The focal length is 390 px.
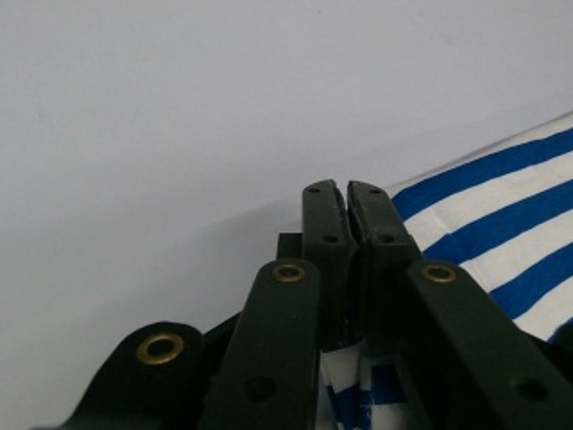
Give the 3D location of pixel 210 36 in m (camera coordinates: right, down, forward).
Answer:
(-0.030, -0.072, 0.160)

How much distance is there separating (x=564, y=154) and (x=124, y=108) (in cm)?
17.3

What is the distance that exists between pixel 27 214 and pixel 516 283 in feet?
0.50

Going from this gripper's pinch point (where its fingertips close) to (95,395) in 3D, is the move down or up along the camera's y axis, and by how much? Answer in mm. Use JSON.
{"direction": "down", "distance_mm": 17}

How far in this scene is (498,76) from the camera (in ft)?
0.56

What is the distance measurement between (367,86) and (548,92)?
89mm

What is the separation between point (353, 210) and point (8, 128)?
0.11 metres

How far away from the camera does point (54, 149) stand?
0.13 metres

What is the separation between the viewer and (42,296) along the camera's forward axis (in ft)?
0.35

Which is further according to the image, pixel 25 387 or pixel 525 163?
pixel 525 163

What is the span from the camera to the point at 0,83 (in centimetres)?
13.6

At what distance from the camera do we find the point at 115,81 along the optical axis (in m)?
0.14

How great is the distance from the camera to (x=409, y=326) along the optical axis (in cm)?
7.3

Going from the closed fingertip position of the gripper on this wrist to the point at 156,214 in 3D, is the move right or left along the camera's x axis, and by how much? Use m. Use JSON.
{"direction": "left", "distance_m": 0.057}

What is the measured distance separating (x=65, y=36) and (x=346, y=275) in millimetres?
141

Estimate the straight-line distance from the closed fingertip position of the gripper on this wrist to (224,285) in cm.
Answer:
3.8

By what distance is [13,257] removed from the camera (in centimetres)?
11.0

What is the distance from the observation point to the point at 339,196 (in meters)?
0.10

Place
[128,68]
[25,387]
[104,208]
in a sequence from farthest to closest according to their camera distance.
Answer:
1. [128,68]
2. [104,208]
3. [25,387]

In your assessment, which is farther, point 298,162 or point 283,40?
point 283,40

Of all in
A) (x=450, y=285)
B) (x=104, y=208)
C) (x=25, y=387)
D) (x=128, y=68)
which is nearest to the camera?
(x=450, y=285)

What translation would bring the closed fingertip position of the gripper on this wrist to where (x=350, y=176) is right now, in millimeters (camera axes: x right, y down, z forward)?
(5, -21, 24)

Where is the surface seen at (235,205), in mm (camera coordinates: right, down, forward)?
(-16, -3, 127)

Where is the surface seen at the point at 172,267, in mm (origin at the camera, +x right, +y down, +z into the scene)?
(-33, 15, 115)

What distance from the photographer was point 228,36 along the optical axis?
0.528 feet
